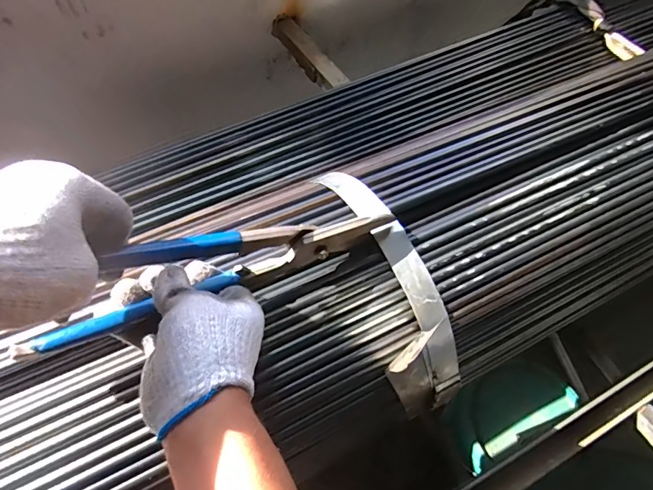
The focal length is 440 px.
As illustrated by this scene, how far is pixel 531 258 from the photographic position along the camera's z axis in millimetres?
479

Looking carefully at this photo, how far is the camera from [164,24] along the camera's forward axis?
0.892 m

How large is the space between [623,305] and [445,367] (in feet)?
5.132

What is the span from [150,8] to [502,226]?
79.3 centimetres

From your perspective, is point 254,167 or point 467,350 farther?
point 254,167

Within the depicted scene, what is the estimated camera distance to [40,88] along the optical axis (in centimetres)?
87.1

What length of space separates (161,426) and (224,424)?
4.7 centimetres

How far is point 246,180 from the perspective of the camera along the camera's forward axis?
71.2 cm

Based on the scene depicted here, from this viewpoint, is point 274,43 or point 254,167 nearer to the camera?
point 254,167

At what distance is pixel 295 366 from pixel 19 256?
0.813 ft

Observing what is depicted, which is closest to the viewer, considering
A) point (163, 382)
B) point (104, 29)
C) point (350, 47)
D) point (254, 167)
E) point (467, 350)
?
point (163, 382)

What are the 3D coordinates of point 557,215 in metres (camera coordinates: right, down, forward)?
(0.255, -0.033, 0.495)

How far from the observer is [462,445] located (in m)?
1.034

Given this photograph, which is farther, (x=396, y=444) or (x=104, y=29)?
(x=396, y=444)

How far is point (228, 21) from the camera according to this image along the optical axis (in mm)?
966

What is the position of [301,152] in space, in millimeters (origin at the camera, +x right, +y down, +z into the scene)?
(-43, -157, 745)

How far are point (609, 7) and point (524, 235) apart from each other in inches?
33.69

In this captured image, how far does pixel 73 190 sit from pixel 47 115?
2.774 feet

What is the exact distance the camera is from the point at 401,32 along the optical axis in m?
1.246

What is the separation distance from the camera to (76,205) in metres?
0.251

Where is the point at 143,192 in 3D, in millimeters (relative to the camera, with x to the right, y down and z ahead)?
(-277, -80, 653)

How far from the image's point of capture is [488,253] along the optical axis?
465 mm

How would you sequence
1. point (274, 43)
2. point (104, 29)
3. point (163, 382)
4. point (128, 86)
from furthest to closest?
point (274, 43) → point (128, 86) → point (104, 29) → point (163, 382)
